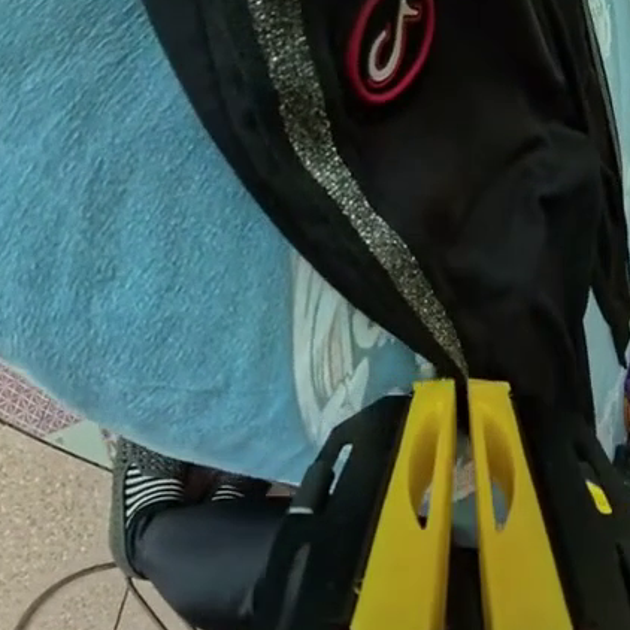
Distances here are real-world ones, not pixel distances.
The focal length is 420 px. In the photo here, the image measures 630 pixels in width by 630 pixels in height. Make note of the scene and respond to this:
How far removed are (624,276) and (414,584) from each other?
33.70 inches

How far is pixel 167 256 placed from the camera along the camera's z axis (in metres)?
0.130

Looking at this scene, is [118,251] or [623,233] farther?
[623,233]

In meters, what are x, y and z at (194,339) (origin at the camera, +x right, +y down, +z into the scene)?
(-0.040, 0.007, 0.141)

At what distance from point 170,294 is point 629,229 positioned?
94.8 centimetres

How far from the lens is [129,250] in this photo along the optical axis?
0.123 meters

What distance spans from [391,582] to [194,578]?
34.9 centimetres

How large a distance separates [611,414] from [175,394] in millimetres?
990

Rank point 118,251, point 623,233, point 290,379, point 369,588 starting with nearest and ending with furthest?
point 369,588 → point 118,251 → point 290,379 → point 623,233

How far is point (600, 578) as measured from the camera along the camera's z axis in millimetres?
49

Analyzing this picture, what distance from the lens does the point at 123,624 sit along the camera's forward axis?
63.8 cm

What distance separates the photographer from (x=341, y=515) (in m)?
0.078

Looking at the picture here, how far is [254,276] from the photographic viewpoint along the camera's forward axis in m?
0.148

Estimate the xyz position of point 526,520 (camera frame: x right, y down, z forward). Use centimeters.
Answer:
(3.8, 3.9, 6.5)

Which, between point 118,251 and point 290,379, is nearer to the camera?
point 118,251

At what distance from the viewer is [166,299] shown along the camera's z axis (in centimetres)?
13.3

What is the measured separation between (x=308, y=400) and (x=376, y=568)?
10.2 cm

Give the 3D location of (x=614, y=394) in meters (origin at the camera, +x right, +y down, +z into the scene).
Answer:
(0.664, 0.162, 0.761)

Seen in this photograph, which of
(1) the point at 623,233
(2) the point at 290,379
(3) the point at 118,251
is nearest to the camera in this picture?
(3) the point at 118,251

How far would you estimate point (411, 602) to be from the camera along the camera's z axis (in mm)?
58

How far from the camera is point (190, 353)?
142 mm

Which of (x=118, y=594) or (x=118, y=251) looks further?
(x=118, y=594)

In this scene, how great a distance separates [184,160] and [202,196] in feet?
0.041
